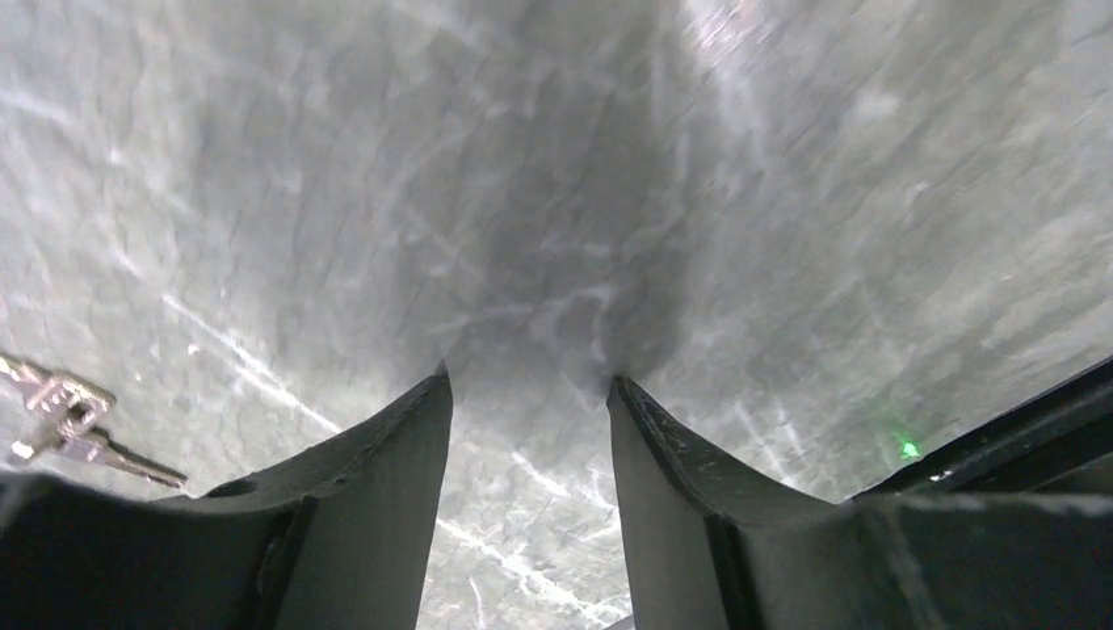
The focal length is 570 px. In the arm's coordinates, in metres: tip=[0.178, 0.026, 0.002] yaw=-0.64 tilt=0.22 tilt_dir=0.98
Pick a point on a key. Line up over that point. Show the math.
Key: pixel (87, 446)
Where the gripper would land: (532, 382)
Error right in the image ≈ -0.131 m
Error up in the image ≈ -0.027 m
Image right, in the arm's axes = (cos(yaw), sin(yaw)) = (cos(-0.64), sin(-0.64)) = (0.802, -0.597)
Image up, in the arm's axes = (-sin(yaw), cos(yaw)) = (0.597, 0.802)
Move = error right · image right + error up · image up = -0.131 · (0.802, -0.597) + (-0.027) · (0.597, 0.802) = (-0.121, 0.057) m
Goal = tip + move = (0.178, 0.026) + (-0.121, 0.057) = (0.057, 0.083) m
Length of the move = √((-0.121)² + 0.057²) = 0.134 m
Lined up before moving (within 0.02 m)? 0.134 ≥ 0.02, so no
